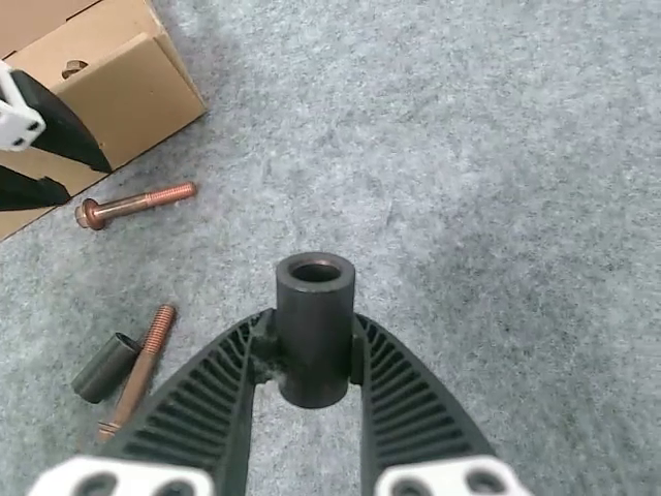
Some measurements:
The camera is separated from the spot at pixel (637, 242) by 22.4 cm.
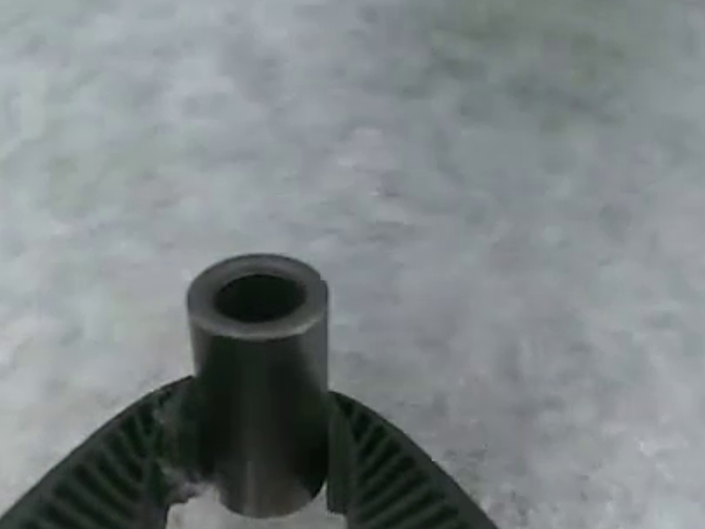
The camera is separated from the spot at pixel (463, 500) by 10.1 cm.
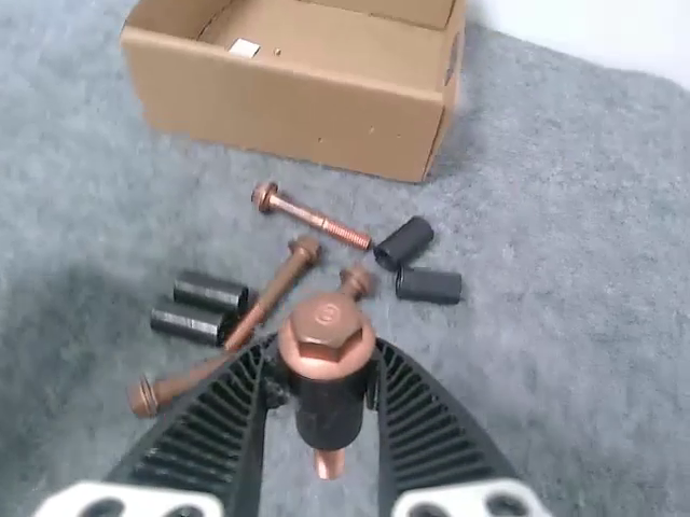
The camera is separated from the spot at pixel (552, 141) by 35.5 cm.
